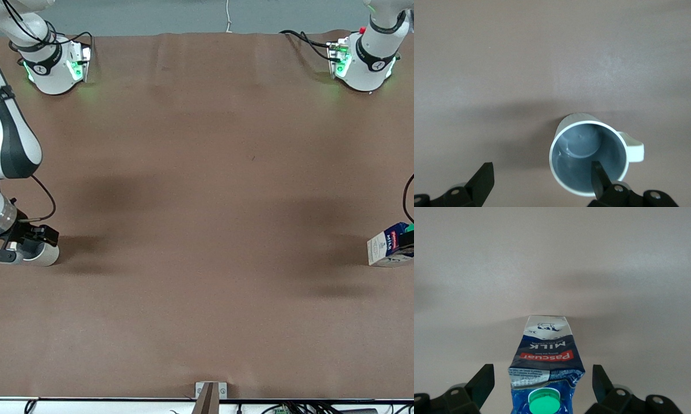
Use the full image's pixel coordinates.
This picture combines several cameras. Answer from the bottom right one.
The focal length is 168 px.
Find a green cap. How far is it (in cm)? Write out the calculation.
Position in the image: (545, 403)
Opposite edges: (528, 401), (559, 401)
Size in the image = 559 - 528 = 31 px
Actual size ~ 2.9 cm
Depth = focal length * actual size / size in the image = 168 * 2.9 / 31 = 15.7 cm
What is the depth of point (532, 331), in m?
0.244
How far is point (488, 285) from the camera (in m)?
0.321
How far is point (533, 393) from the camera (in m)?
0.155
